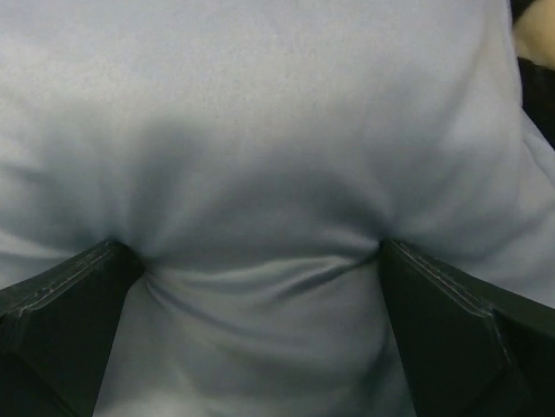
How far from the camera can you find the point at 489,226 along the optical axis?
14.2 centimetres

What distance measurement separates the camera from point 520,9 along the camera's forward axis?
204 mm

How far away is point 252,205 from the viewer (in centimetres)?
12.9

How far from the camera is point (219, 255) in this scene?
134 millimetres

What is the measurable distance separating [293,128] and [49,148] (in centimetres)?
7.2

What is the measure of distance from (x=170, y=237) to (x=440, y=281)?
7.5cm

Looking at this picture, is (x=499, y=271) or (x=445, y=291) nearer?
(x=445, y=291)

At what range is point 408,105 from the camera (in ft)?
0.431

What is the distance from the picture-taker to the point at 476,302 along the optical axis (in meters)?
0.092

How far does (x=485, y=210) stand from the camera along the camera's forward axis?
14.0 centimetres

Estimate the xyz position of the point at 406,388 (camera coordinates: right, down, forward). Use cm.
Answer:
(4.2, 5.8, 14.8)

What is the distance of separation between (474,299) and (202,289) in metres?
0.078

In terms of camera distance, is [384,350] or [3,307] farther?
[384,350]

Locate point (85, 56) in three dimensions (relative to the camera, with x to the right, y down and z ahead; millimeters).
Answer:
(-57, -45, 127)

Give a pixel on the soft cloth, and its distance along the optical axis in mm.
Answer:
[246,90], 125 mm

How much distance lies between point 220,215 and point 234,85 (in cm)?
3.7

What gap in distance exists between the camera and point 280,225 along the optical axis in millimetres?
132
